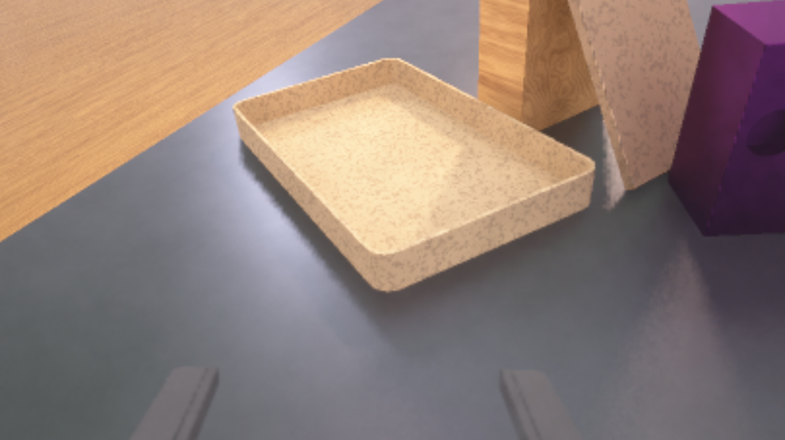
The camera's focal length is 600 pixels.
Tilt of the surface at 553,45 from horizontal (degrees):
90°
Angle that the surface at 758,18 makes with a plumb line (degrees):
90°
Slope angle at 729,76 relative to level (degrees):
90°
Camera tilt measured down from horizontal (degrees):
35°
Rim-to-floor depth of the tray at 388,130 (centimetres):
2.3 cm
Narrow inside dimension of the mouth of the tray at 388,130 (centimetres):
15.1 cm
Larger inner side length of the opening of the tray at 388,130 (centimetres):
24.4 cm
